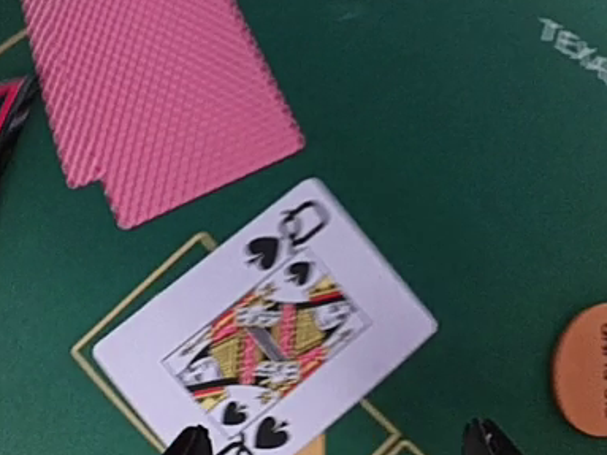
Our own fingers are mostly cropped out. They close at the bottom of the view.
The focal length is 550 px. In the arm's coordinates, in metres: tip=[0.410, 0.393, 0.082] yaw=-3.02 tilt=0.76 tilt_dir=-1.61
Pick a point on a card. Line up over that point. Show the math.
Card: at (281, 330)
Where the gripper would land: (306, 410)
Gap right in the picture ≈ -0.007 m
Gap up in the picture ≈ 0.025 m
Picture right, in the arm's axes = (cos(yaw), sin(yaw)) = (cos(-3.02), sin(-3.02)) = (-0.993, -0.121)
Picture up, in the arm's axes = (-sin(yaw), cos(yaw)) = (0.121, -0.993)
Move = gap right × picture right + gap up × picture up = -0.007 × (-0.993, -0.121) + 0.025 × (0.121, -0.993) = (0.010, -0.024) m
Target = tip + move = (0.410, 0.393) + (0.010, -0.024) = (0.420, 0.369) m
Distance to move = √(0.010² + (-0.024)²) = 0.026 m
Lined up before moving (within 0.02 m)? 0.026 ≥ 0.02, so no
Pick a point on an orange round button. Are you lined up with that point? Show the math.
Orange round button: at (606, 367)
Where the gripper would land: (306, 410)
Gap right in the picture ≈ 0.107 m
Gap up in the picture ≈ 0.006 m
Picture right, in the arm's axes = (cos(yaw), sin(yaw)) = (cos(-3.02), sin(-3.02)) = (-0.993, -0.121)
Picture up, in the arm's axes = (-sin(yaw), cos(yaw)) = (0.121, -0.993)
Move = gap right × picture right + gap up × picture up = 0.107 × (-0.993, -0.121) + 0.006 × (0.121, -0.993) = (-0.106, -0.019) m
Target = tip + move = (0.410, 0.393) + (-0.106, -0.019) = (0.304, 0.374) m
Distance to move = √((-0.106)² + (-0.019)²) = 0.108 m
Lined up (within 0.02 m)? 0.108 ≥ 0.02, so no
